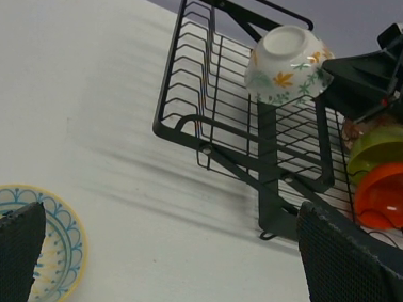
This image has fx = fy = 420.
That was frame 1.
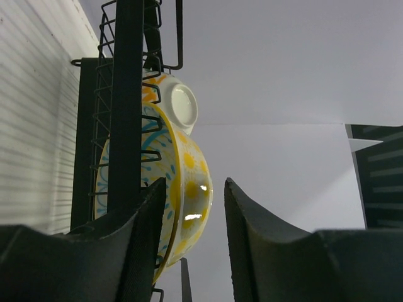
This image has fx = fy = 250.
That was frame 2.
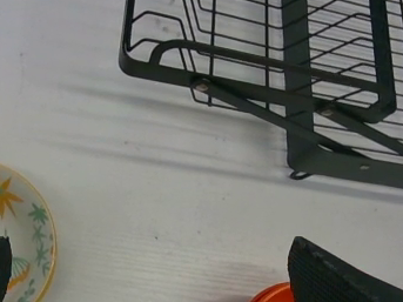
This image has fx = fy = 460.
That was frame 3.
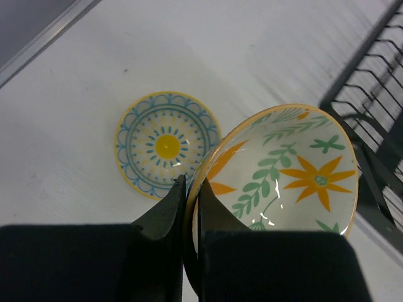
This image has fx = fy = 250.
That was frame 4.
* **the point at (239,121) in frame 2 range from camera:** 101.9 cm
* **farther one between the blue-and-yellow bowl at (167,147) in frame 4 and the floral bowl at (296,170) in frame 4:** the blue-and-yellow bowl
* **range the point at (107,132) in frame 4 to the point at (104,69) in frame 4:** 8.0 cm
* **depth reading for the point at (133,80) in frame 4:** 31.9 cm
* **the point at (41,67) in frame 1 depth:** 54.2 cm
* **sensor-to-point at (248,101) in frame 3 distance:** 33.0 cm
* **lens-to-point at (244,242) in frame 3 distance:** 41.0 cm
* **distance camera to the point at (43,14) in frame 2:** 26.4 cm
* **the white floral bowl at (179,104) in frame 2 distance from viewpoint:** 29.5 cm
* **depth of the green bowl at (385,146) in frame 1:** 58.9 cm
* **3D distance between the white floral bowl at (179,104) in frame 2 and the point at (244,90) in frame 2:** 44.7 cm
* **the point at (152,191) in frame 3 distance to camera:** 40.1 cm
